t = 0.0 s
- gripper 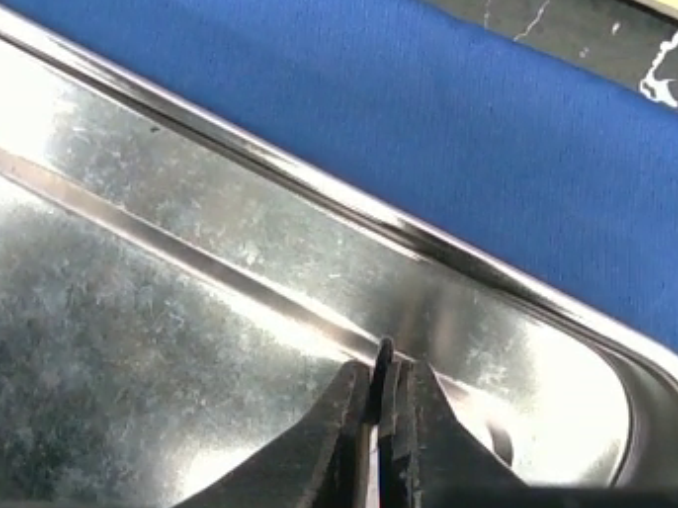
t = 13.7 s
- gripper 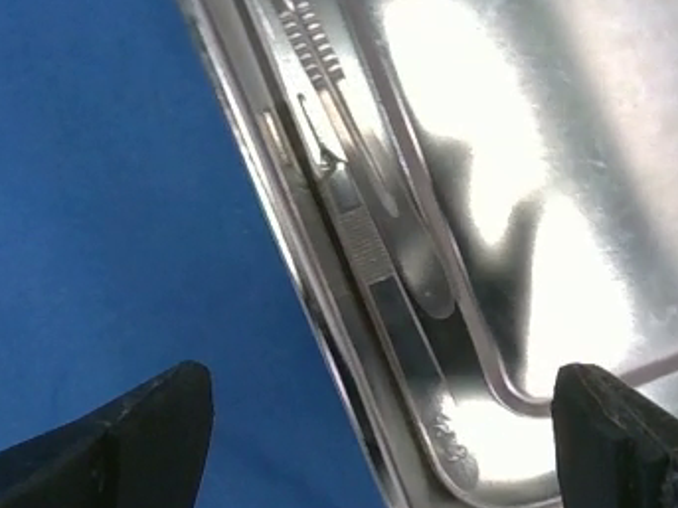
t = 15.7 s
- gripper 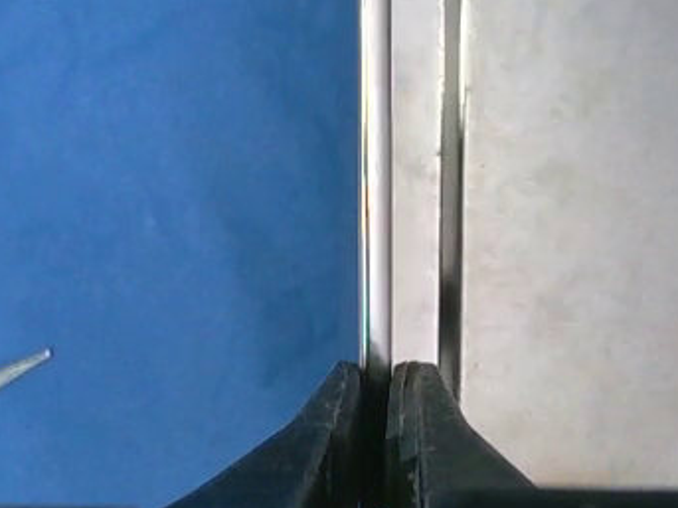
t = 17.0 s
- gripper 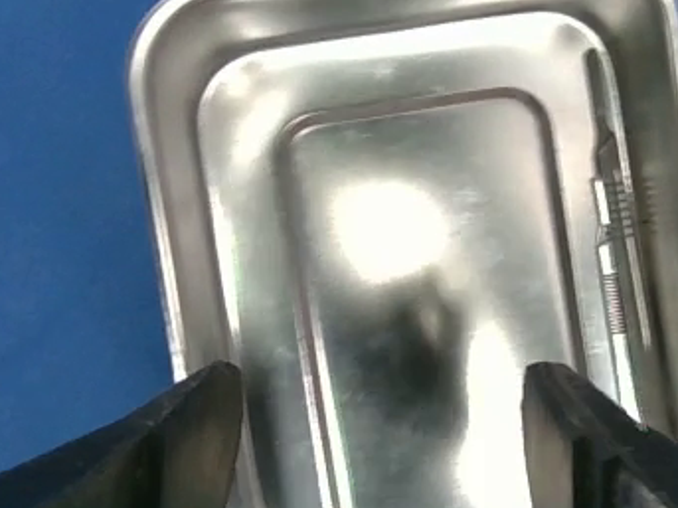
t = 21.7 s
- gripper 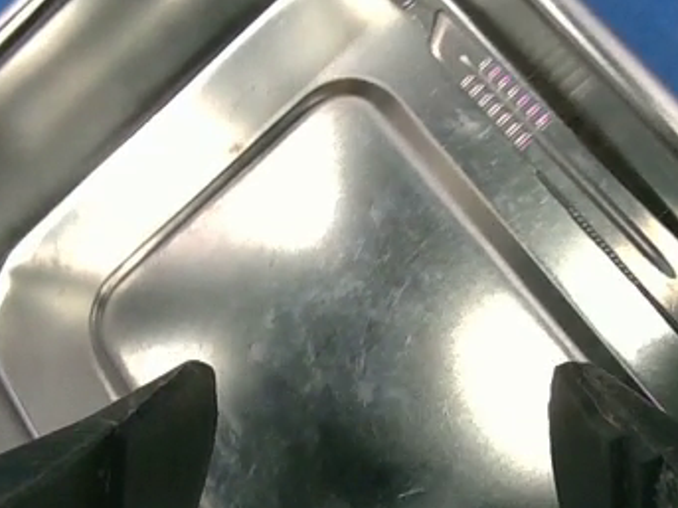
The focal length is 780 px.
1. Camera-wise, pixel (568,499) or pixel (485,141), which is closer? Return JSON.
{"estimate": "pixel (568,499)"}
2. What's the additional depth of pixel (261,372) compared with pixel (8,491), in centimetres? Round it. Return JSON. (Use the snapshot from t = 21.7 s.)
{"estimate_cm": 9}
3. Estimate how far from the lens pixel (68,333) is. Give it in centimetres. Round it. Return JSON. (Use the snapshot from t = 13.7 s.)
{"estimate_cm": 23}
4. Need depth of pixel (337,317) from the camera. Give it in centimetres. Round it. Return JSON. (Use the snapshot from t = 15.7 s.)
{"estimate_cm": 23}
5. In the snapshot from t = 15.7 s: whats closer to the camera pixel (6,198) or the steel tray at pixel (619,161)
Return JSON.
{"estimate": "steel tray at pixel (619,161)"}
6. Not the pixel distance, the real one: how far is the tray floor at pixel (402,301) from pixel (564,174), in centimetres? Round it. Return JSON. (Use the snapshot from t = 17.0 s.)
{"estimate_cm": 7}
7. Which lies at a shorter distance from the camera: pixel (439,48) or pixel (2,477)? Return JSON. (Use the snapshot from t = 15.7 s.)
{"estimate": "pixel (439,48)"}
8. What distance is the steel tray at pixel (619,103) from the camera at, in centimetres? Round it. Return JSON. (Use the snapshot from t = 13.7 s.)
{"estimate_cm": 21}
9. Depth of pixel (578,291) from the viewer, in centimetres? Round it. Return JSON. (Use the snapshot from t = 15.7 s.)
{"estimate_cm": 21}
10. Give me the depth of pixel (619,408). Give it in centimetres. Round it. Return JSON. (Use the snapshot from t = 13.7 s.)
{"estimate_cm": 11}
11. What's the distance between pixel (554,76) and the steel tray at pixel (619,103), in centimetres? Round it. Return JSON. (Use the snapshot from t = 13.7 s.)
{"estimate_cm": 2}
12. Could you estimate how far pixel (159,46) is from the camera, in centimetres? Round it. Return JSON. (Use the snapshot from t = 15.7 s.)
{"estimate_cm": 23}
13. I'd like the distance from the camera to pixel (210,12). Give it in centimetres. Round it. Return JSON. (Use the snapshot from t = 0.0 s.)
{"estimate_cm": 19}
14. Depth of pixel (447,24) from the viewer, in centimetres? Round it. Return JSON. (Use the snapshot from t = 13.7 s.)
{"estimate_cm": 21}
